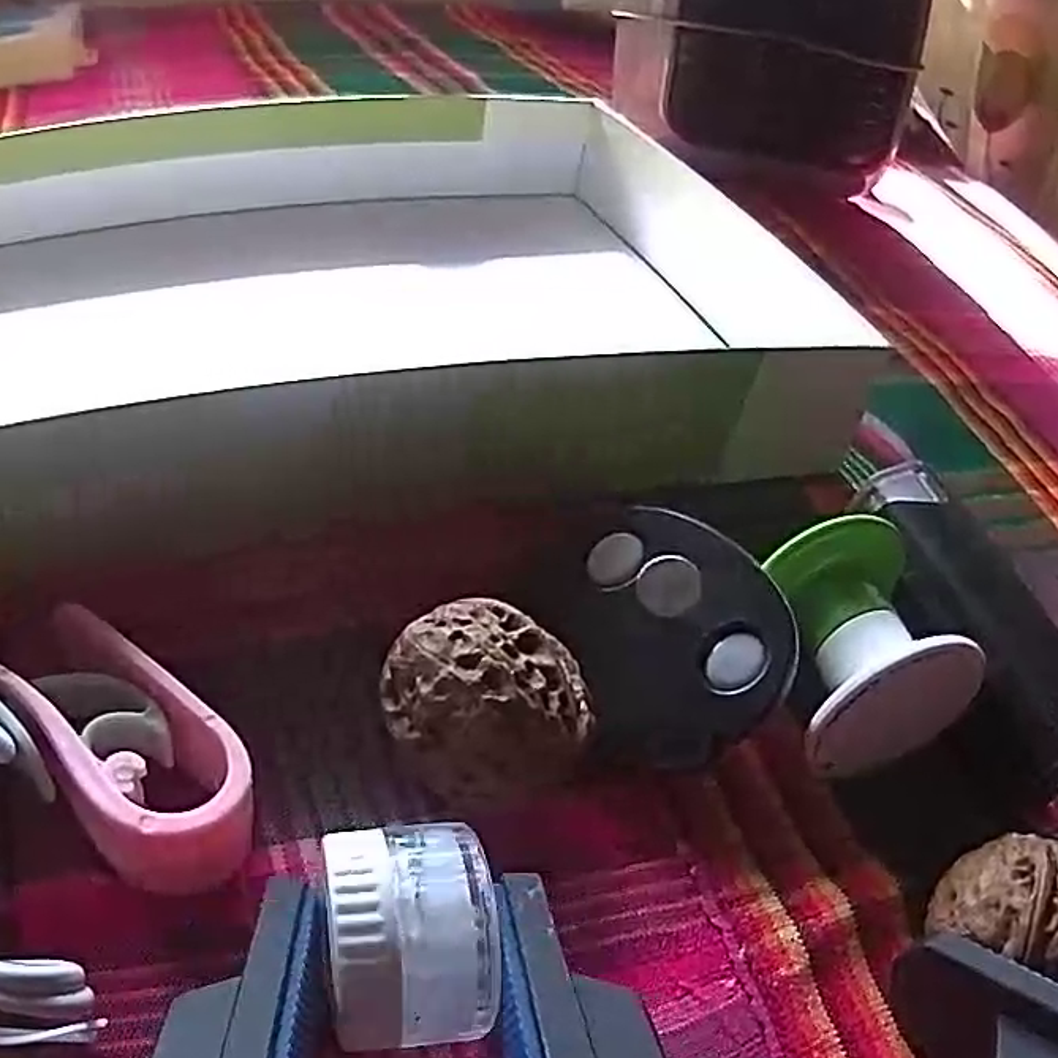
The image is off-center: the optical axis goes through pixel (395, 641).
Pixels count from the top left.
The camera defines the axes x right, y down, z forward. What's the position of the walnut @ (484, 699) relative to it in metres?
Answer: [0.011, 0.005, 0.126]
